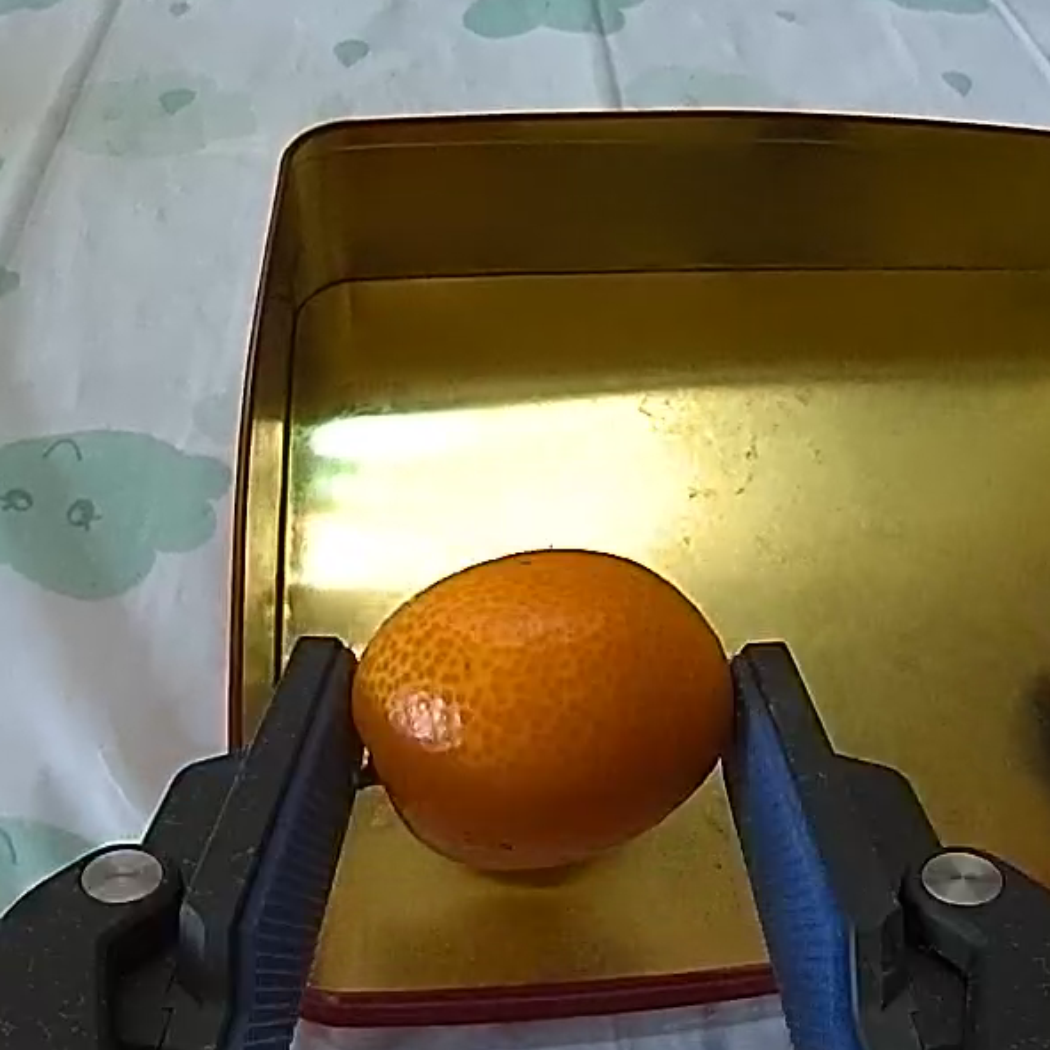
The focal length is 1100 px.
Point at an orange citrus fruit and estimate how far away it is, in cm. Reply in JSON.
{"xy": [546, 700], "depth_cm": 10.3}
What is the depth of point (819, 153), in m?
0.25
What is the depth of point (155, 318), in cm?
25.7
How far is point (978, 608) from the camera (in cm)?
21.8
